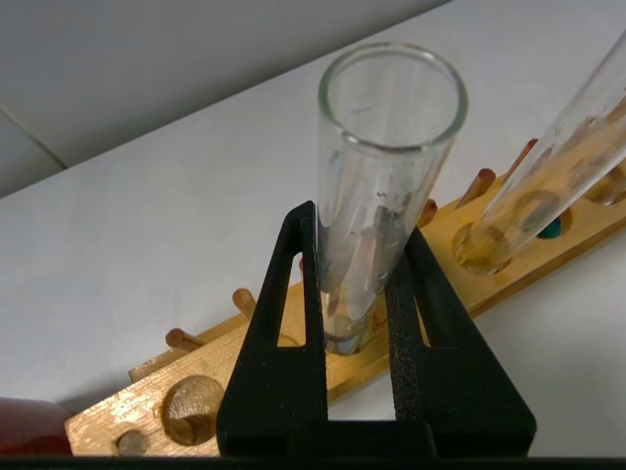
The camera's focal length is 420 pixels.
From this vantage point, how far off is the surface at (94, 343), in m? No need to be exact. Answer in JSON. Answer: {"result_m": 0.24}
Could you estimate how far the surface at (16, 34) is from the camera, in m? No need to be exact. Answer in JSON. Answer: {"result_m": 0.22}
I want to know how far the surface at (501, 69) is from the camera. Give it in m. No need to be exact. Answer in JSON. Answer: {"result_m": 0.30}
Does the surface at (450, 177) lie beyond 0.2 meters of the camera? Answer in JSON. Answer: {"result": true}
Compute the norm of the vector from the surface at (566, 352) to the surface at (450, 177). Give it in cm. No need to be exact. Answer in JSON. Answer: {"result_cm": 12}
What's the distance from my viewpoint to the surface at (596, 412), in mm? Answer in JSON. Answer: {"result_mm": 213}
